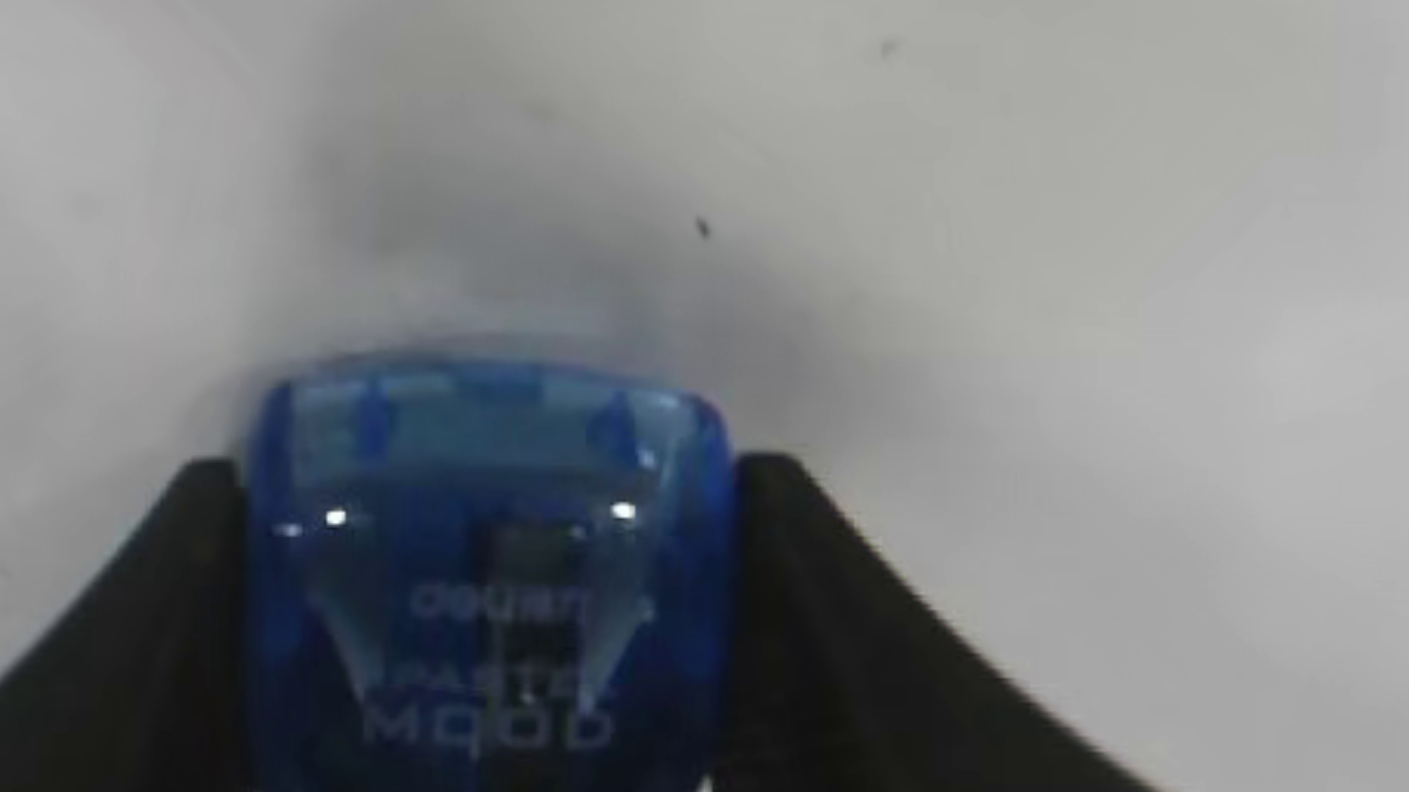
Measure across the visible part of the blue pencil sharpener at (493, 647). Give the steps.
Real span: about 3.3 cm
Endpoints: (251, 647), (722, 647)
Apparent span = 722 - 251 = 471 px
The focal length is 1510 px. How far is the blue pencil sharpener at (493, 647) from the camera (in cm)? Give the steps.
Distance = focal length * real span / apparent span = 1510 * 3.3 / 471 = 10.6 cm
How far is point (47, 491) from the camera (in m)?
0.120
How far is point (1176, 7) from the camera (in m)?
0.123
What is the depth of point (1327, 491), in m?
0.132
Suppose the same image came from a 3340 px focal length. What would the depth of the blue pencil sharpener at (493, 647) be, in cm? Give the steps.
Distance = focal length * real span / apparent span = 3340 * 3.3 / 471 = 23.4 cm
